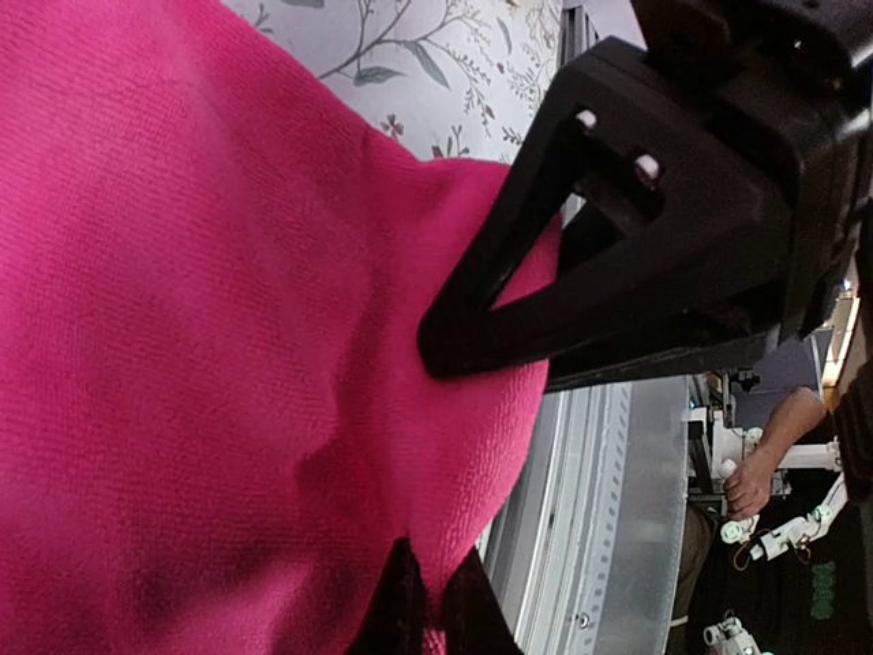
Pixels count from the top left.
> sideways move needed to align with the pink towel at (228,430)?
left: 37 mm
